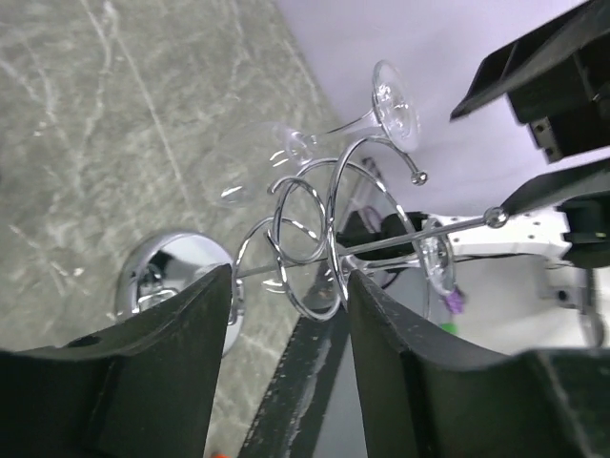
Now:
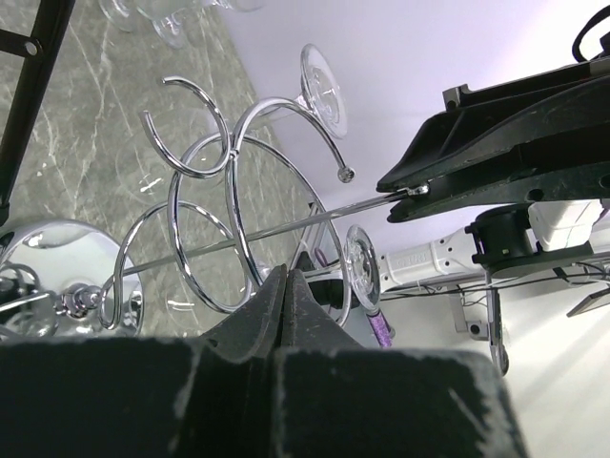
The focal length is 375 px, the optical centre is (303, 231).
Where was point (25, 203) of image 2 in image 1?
[22, 166]
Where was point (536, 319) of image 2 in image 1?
out of view
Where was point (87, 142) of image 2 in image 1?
[91, 100]
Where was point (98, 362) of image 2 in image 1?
on the gripper
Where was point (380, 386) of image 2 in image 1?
on the gripper
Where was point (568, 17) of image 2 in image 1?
out of view
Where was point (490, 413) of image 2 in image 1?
on the gripper
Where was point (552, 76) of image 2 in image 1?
moved
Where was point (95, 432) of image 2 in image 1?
on the gripper
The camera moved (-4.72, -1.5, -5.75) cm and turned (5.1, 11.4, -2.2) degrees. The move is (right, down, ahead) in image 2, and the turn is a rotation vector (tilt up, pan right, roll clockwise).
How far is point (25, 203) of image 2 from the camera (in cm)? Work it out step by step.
In image 1: (22, 166)
Lens distortion: small
Without the rotation = (22, 166) rotated by (-5.1, -11.4, 2.2) degrees = (-108, 176)
Disparity in x = -108 - 25 = -133 px
Pixels from centre = -108 - 303 = -411 px
Depth = (focal length × move right - pixels from centre × move ahead) / disparity = (375 × (-4.72) - (-411) × (-5.75)) / (-133) = (-1770 - 2363.25) / (-133) = -4133.25 / (-133) = 31.1 cm
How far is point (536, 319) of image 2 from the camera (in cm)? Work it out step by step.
In image 1: out of view, so can't triangulate
Depth by eye ≈ 114.9 cm
